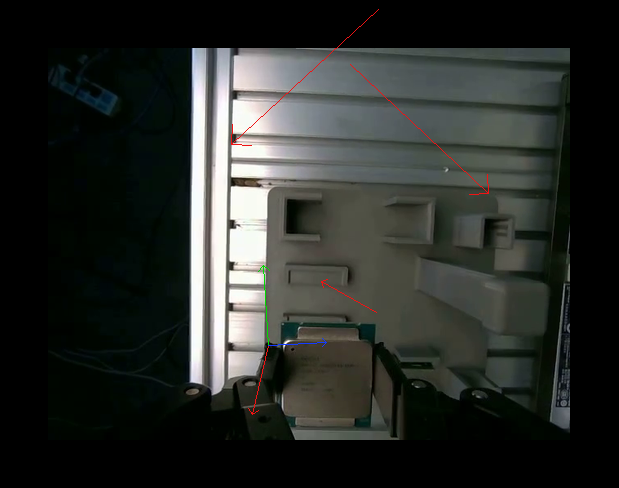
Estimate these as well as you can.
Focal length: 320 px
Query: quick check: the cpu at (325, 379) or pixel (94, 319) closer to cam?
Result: the cpu at (325, 379)
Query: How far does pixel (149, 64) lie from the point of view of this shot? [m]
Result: 1.089 m
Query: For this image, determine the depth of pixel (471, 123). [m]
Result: 0.302 m
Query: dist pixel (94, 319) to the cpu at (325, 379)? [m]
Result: 1.285 m
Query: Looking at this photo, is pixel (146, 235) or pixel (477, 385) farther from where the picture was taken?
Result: pixel (146, 235)
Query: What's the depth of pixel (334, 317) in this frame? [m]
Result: 0.297 m
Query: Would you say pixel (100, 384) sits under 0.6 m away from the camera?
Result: nope
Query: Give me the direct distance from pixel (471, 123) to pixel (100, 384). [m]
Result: 1.414 m
